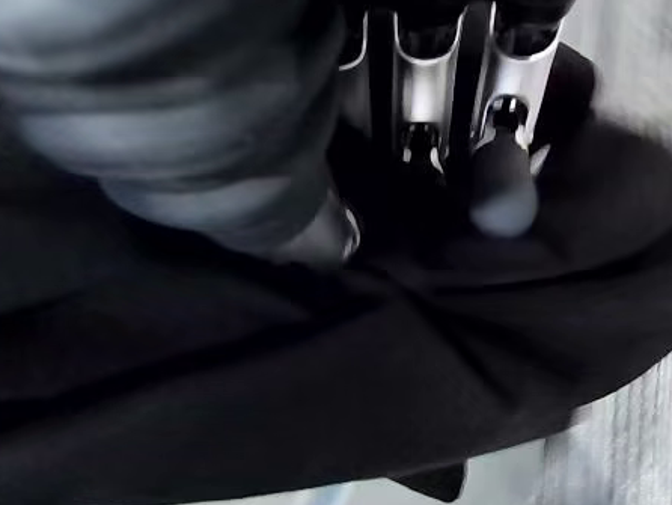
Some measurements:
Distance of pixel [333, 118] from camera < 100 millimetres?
Yep
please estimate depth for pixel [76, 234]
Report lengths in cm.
8.2
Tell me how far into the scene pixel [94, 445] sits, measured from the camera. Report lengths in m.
0.084
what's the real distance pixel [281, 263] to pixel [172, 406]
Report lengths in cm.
3.3
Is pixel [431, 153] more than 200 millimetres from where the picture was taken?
Nope
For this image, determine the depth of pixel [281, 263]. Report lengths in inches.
3.7
